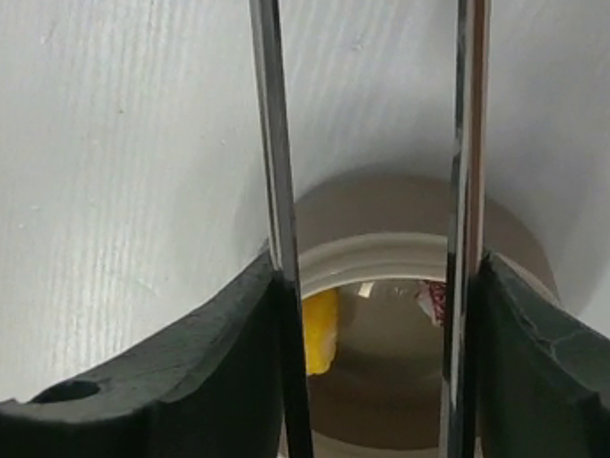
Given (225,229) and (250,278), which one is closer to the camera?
(250,278)

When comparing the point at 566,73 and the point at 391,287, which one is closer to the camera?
the point at 566,73

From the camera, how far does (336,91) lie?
0.221 meters

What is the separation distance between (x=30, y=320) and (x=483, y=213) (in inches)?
7.57

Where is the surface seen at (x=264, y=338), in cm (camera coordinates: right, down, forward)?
(-0.5, 1.5, 10.0)

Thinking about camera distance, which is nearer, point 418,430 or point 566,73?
point 566,73

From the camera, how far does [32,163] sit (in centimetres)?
25.4

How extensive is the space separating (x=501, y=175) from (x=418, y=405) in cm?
10.7

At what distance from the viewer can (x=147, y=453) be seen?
56 millimetres

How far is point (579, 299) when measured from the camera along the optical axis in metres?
0.264

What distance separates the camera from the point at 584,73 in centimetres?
20.7

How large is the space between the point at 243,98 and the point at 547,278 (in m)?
0.127

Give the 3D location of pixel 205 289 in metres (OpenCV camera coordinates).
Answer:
(-0.038, 0.023, 0.282)

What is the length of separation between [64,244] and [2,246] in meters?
0.025

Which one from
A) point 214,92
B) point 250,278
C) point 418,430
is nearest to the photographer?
point 250,278

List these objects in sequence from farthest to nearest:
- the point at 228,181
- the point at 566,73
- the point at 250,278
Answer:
the point at 228,181
the point at 566,73
the point at 250,278

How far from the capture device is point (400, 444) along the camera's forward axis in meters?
0.275

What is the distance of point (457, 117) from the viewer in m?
0.219

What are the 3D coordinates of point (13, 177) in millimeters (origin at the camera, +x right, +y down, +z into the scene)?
(-103, -19, 259)

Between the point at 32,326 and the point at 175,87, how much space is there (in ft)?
0.447

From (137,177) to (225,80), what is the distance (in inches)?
2.08

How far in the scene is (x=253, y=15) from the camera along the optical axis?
20.5 cm

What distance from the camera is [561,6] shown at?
0.638ft
